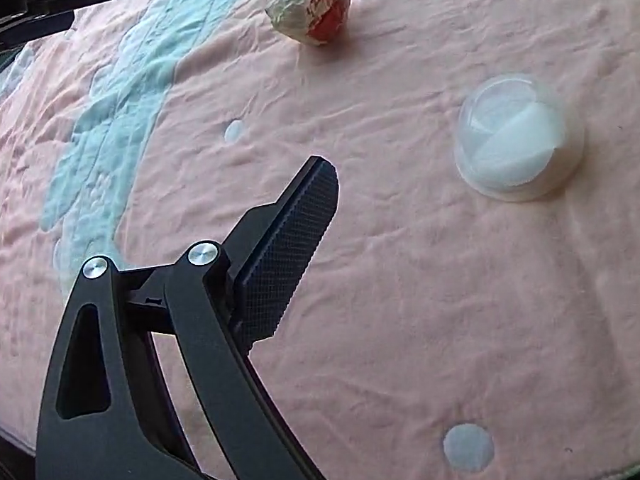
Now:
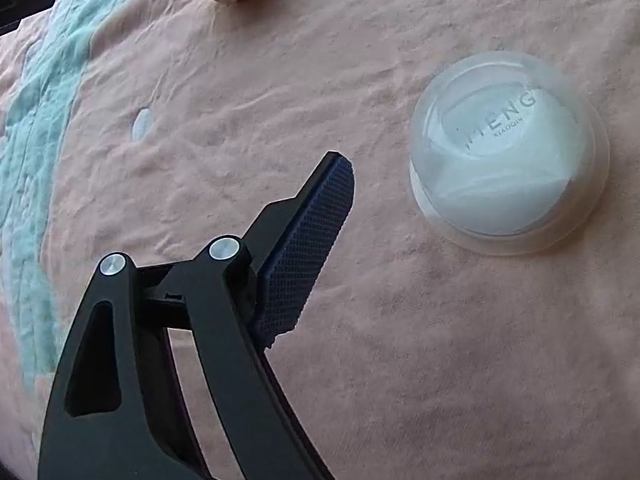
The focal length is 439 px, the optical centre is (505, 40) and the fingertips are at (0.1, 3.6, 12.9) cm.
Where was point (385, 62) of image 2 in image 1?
[437, 87]
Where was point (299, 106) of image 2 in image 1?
[375, 115]
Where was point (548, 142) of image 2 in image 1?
[544, 129]
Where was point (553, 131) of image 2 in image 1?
[547, 122]
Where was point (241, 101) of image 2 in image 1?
[327, 113]
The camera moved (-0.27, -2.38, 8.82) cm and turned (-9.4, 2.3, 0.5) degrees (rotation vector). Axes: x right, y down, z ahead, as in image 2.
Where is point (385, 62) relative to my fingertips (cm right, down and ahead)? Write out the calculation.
Same point in image 1: (437, 87)
Lens distortion: small
Corrected for the turn = (437, 87) rotated by (9.4, -2.3, -0.5) degrees = (419, 16)
Shift in y = 16 - 62 = -46 px
Pixels from centre = 16 - 40 = -24 px
Depth = (focal length * move down - pixels from centre * move ahead) / shift = (439 * (-2.38) - (-24) * 8.82) / (-46) = (-1044.82 - (-211.68)) / (-46) = -833.14 / (-46) = 18.1 cm
Right of the camera ~ -5.1 cm
Down from the camera ~ 0.9 cm
Offset = (right, down, depth) - fingertips = (-5.1, 0.9, 18.1) - (0.1, 3.6, 12.9) = (-5.2, -2.7, 5.2) cm
Between the fingers? no
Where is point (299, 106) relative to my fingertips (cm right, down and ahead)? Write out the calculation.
Same point in image 1: (375, 115)
Lens distortion: large, but it has little effect on this depth
Corrected for the turn = (375, 115) rotated by (9.4, -2.3, -0.5) degrees = (358, 44)
Shift in y = 44 - 106 = -62 px
Pixels from centre = 44 - 40 = 4 px
Depth = (focal length * move down - pixels from centre * move ahead) / shift = (439 * (-2.38) - 4 * 8.82) / (-62) = (-1044.82 - 35.28) / (-62) = -1080.1 / (-62) = 17.4 cm
Right of the camera ~ -8.9 cm
Down from the camera ~ 2.9 cm
Offset = (right, down, depth) - fingertips = (-8.9, 2.9, 17.4) - (0.1, 3.6, 12.9) = (-9.0, -0.7, 4.5) cm
Between the fingers? no
